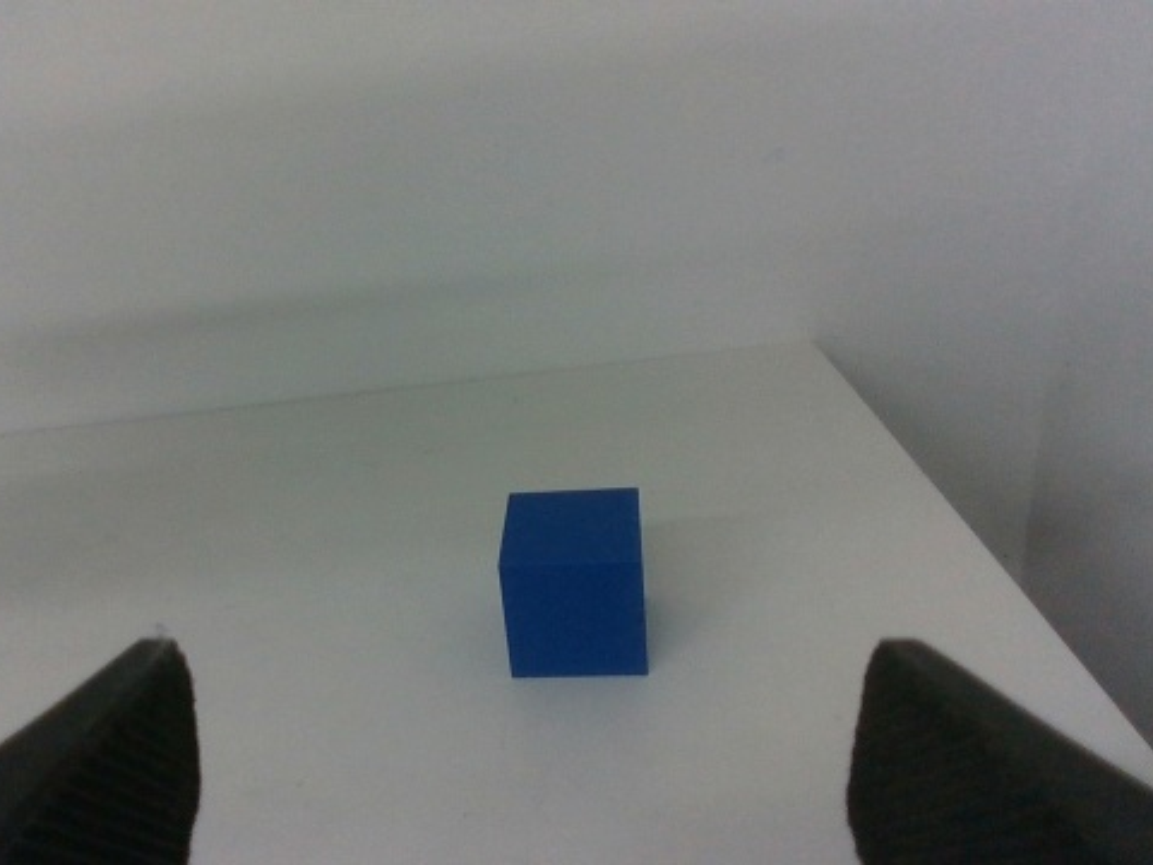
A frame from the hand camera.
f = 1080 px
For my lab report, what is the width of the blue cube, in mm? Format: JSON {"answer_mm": 49}
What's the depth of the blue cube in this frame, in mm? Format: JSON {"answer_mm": 370}
